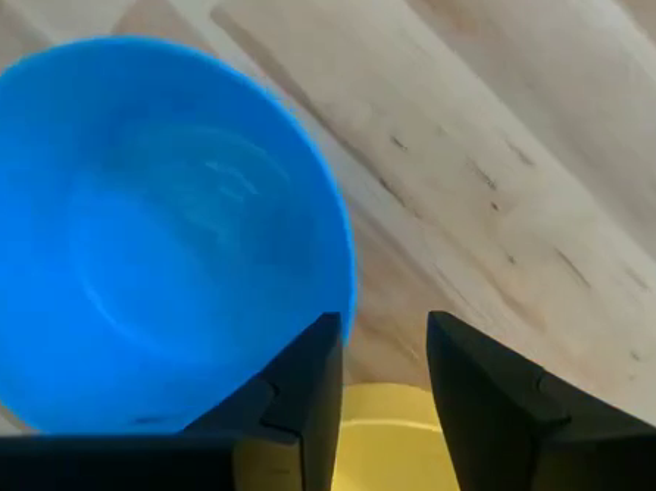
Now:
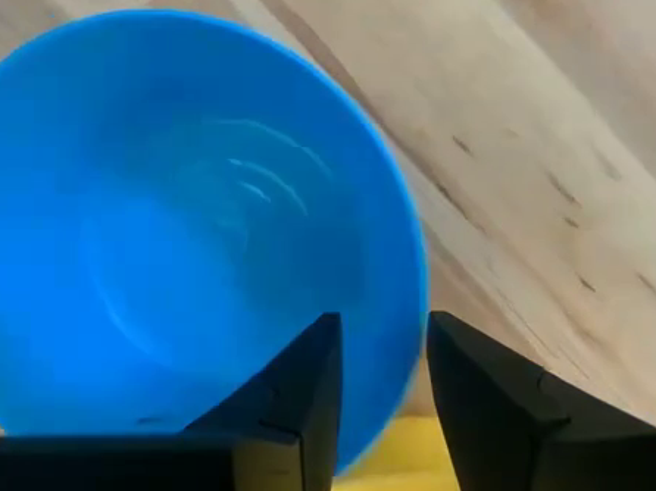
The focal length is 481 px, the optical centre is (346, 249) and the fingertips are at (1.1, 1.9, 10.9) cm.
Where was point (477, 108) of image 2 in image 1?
[409, 110]
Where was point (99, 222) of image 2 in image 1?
[82, 222]
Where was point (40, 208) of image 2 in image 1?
[30, 210]
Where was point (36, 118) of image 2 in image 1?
[25, 132]
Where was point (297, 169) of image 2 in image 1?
[255, 169]
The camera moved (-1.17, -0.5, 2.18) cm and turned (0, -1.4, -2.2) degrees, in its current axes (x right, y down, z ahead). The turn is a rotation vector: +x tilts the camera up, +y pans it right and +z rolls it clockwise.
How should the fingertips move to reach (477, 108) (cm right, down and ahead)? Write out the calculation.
In image 1: (409, 110)
Lens distortion: small
Without the rotation = (409, 110) rotated by (0, 1.4, 2.2) degrees = (426, 112)
Disparity in x = 426 - 477 = -51 px
Pixels from centre = 426 - 346 = 80 px
Depth = (focal length × move right - pixels from centre × move ahead) / disparity = (481 × (-1.17) - 80 × 2.18) / (-51) = (-562.77 - 174.4) / (-51) = -737.17 / (-51) = 14.5 cm
Right of the camera = (x - centre x) × depth / focal length = (477 - 346) × 14.5 / 481 = 3.9 cm
Down from the camera = (y - centre y) × depth / focal length = (108 - 249) × 14.5 / 481 = -4.3 cm
Offset = (right, down, depth) - fingertips = (3.9, -4.3, 14.5) - (1.1, 1.9, 10.9) = (2.8, -6.2, 3.6) cm
If I closed now, would that point be between the fingertips? no
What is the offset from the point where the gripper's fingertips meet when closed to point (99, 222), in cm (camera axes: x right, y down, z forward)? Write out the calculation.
In image 1: (82, 222)
Lens distortion: small, but there's too little parallax to triangulate reliably
Depth by eye ≈ 14.4 cm
Right of the camera = (x - centre x) × depth / focal length = (99 - 346) × 14.4 / 481 = -7.4 cm
Down from the camera = (y - centre y) × depth / focal length = (222 - 249) × 14.4 / 481 = -0.8 cm
Offset = (right, down, depth) - fingertips = (-7.4, -0.8, 14.4) - (1.1, 1.9, 10.9) = (-8.5, -2.7, 3.5) cm
If I closed now, would that point be between the fingertips? no
